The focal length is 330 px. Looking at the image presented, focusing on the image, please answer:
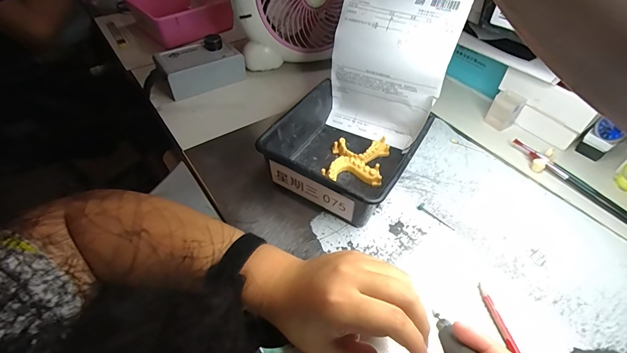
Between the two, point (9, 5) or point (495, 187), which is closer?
point (495, 187)

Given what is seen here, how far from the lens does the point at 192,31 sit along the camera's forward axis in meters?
0.676

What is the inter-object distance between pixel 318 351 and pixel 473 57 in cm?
55.2

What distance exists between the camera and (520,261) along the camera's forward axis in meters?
0.361

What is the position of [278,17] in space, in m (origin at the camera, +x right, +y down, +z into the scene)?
(-0.060, -0.269, 0.560)

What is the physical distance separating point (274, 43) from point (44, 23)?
50.2cm

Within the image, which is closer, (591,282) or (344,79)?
(591,282)

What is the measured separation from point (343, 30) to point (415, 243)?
0.924 ft

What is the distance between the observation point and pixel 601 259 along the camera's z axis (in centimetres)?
36.3

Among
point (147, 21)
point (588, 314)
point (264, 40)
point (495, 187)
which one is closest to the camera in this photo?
point (588, 314)

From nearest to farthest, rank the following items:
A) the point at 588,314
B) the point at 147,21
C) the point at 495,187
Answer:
the point at 588,314, the point at 495,187, the point at 147,21

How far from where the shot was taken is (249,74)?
60.0cm

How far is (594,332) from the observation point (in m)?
0.311

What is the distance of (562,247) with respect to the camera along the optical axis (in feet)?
1.228

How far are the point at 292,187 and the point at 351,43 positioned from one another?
0.202 m

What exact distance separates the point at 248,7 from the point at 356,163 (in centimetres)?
31.7

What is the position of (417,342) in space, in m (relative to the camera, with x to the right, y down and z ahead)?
(0.072, 0.115, 0.228)

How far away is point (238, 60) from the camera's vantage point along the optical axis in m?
0.566

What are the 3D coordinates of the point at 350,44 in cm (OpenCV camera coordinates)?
(4.8, -17.2, 43.2)

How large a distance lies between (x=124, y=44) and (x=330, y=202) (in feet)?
1.862

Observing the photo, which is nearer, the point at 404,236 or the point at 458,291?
the point at 458,291

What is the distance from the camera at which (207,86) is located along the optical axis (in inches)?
21.96

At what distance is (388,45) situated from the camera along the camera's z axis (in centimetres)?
40.8
